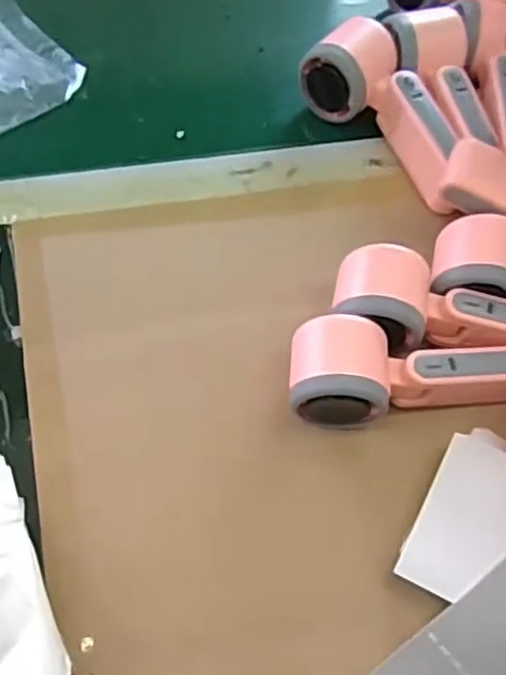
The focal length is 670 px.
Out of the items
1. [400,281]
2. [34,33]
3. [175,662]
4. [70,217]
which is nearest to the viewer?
[175,662]

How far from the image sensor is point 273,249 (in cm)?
49.0

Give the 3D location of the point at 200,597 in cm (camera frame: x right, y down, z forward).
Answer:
(-3.0, 15.0, 37.1)

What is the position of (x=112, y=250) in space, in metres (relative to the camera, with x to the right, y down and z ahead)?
(-0.101, -0.059, 0.480)

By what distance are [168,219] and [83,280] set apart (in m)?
0.080

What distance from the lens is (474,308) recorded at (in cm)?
44.0

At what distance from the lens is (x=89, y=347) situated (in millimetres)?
442

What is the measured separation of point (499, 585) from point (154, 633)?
0.636 feet

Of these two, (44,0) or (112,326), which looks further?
(44,0)

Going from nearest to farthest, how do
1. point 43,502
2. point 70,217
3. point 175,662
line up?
point 175,662 < point 43,502 < point 70,217

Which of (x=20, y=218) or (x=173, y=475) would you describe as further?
(x=20, y=218)

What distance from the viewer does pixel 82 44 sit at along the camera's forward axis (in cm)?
57.5

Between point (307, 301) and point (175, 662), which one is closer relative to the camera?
point (175, 662)

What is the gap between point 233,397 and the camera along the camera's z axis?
1.416 ft

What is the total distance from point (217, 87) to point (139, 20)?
0.092 metres

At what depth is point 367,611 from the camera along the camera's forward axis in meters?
0.376

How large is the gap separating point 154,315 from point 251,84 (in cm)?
24.1

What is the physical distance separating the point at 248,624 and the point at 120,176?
1.104 feet

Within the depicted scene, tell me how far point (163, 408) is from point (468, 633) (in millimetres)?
218

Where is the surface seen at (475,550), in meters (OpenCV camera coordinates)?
(0.125, 0.122, 0.385)

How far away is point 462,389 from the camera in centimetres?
42.9

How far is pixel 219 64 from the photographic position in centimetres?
59.0

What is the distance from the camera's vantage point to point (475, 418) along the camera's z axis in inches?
17.93
